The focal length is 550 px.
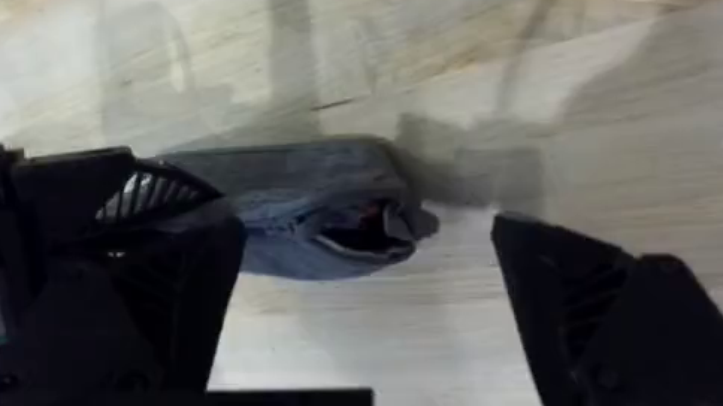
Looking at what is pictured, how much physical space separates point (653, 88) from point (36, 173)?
0.292m

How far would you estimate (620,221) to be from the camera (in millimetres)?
285

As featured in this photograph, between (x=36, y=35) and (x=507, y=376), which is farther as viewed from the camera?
(x=36, y=35)

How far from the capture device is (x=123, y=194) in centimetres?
27.7

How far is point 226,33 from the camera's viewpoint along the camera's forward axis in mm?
363

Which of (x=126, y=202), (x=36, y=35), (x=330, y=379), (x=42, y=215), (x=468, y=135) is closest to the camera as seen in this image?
(x=42, y=215)

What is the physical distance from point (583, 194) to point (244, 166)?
0.192m

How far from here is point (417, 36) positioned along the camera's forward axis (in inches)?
12.09

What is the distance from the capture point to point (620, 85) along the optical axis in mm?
269

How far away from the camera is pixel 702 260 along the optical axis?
27.2cm

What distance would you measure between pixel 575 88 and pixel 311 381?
0.270 meters

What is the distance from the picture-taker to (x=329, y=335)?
1.263 feet

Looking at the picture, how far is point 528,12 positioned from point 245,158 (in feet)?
0.590

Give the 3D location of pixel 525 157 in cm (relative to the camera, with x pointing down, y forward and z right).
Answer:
(-2.5, 29.8, 8.9)

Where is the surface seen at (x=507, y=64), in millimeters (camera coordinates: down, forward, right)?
(-74, 290, 78)

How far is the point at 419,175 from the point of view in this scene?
32.7 centimetres

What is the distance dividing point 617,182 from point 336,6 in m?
0.187

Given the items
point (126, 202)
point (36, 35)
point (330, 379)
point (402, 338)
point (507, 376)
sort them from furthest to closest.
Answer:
point (36, 35) → point (330, 379) → point (402, 338) → point (507, 376) → point (126, 202)

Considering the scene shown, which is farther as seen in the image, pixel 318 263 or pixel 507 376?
pixel 507 376

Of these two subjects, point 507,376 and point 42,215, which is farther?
point 507,376

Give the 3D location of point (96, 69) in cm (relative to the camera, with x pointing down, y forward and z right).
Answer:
(-10.4, 42.2, -20.5)

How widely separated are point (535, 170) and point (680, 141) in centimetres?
7.0

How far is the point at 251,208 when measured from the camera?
27.6 centimetres
